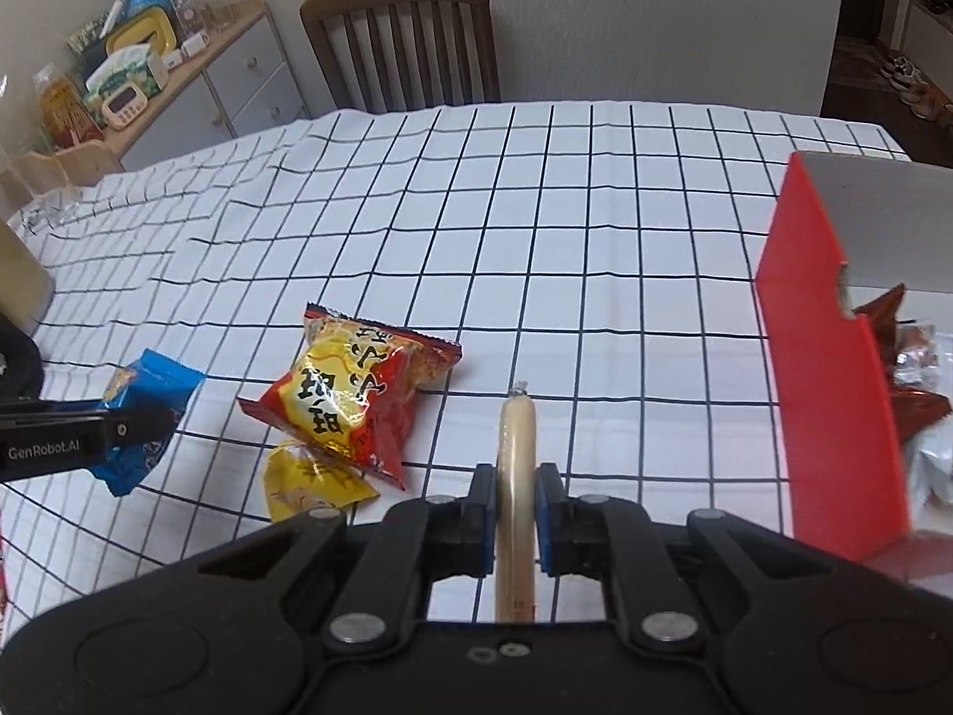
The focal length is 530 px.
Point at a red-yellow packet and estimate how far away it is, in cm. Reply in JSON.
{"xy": [347, 399], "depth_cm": 24.9}
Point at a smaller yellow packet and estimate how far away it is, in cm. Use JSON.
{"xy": [300, 482], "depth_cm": 24.5}
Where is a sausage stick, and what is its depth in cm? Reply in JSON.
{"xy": [517, 418], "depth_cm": 13.7}
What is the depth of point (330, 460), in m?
0.263
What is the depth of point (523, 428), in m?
0.136
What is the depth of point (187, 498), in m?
0.286
